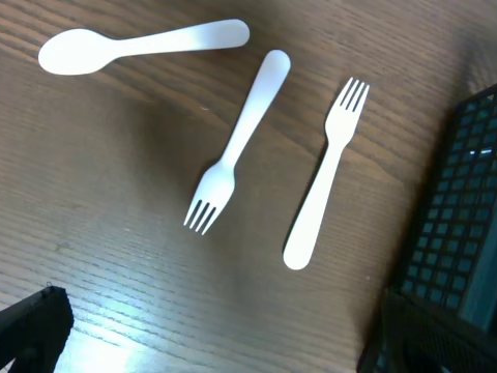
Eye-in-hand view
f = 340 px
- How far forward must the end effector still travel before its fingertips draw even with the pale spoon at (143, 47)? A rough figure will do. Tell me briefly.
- Close to 8 in.
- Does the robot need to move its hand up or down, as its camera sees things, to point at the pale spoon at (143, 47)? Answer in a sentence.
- Shift up, then it points at the pale spoon at (143, 47).
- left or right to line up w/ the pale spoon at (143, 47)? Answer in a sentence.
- I'd say left.
